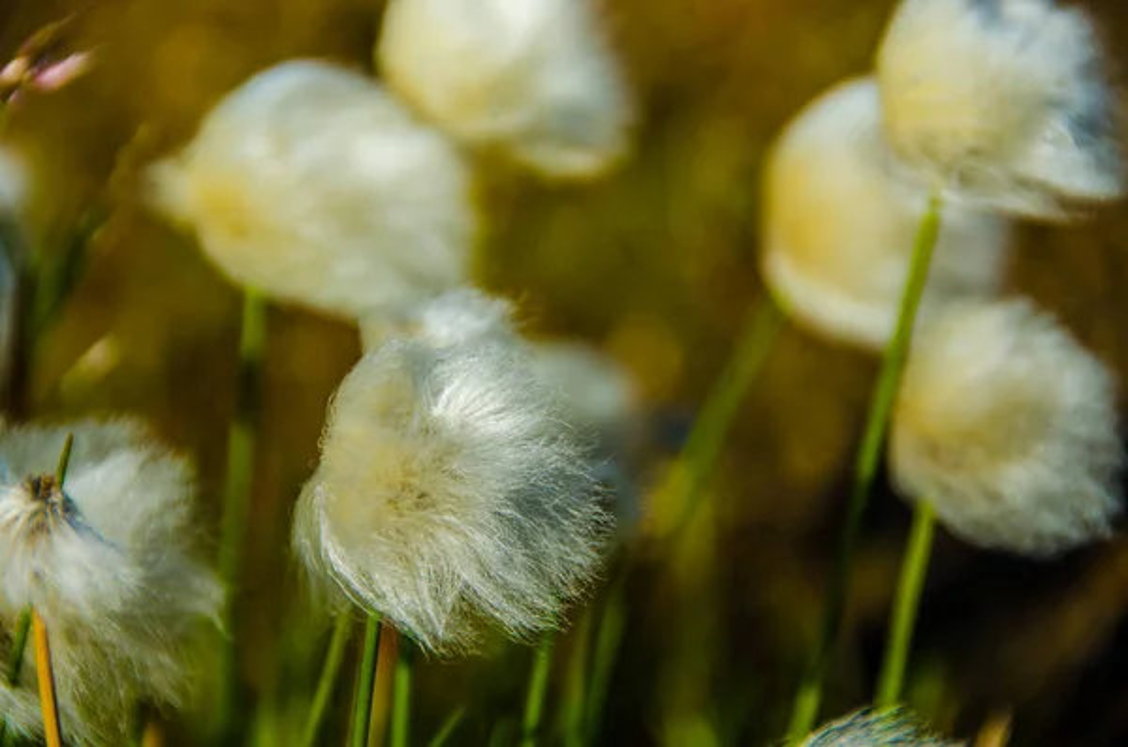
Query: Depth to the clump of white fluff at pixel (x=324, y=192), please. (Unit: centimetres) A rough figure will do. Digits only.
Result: 28
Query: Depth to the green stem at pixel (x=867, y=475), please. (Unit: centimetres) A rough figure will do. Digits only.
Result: 26
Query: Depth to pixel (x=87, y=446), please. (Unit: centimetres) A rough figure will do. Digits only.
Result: 24
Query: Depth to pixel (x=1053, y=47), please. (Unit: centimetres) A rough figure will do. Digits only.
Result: 25
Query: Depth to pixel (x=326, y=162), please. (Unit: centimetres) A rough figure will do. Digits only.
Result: 28
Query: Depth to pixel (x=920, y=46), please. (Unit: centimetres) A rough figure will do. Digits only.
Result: 26
